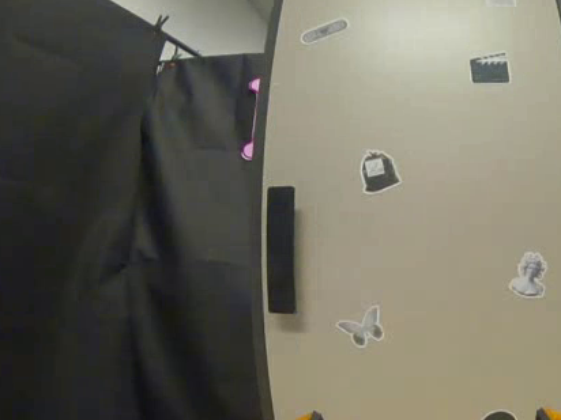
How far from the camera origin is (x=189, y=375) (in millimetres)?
1053

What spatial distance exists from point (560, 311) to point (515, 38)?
1.206ft

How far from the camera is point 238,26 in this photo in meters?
2.468

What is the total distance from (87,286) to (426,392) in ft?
2.969

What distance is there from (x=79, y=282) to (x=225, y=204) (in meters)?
0.457

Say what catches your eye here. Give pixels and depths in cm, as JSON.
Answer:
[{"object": "tall cream cabinet", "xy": [426, 246], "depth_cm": 43.6}, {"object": "dark vertical handle", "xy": [279, 250], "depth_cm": 48.0}]

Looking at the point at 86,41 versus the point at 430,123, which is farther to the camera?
the point at 86,41

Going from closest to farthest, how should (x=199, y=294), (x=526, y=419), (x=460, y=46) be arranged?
(x=526, y=419) → (x=460, y=46) → (x=199, y=294)

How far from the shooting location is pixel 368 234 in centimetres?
45.9

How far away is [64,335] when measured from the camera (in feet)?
3.139

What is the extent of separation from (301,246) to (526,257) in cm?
23.8

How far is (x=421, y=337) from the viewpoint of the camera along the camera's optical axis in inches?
16.63

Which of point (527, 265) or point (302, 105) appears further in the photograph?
point (302, 105)

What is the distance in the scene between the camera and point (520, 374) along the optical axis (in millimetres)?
377

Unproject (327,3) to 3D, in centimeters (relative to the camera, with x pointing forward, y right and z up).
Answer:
(53.5, 4.0, 31.3)

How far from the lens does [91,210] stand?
1117mm

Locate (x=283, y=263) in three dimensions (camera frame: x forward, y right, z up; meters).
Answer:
(0.477, 0.002, -0.064)

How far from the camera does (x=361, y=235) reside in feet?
1.515
